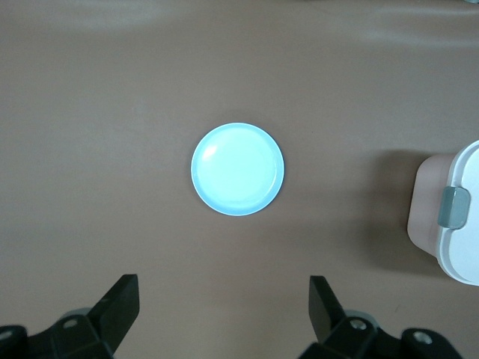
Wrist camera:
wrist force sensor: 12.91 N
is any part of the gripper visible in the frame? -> Yes, its black fingers show along the bottom edge.
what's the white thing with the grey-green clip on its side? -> It looks like a lidded container with a clip-on latch.
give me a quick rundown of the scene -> A pale blue round object sits near the middle of a plain, greyish-beige surface. A white container with a grey-green clip is partly cut off at the right edge, and two black gripper fingers reach in from the bottom.
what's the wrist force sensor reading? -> The wrist force sensor reads 12.91 N.
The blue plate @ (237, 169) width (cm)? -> 18.8 centimeters
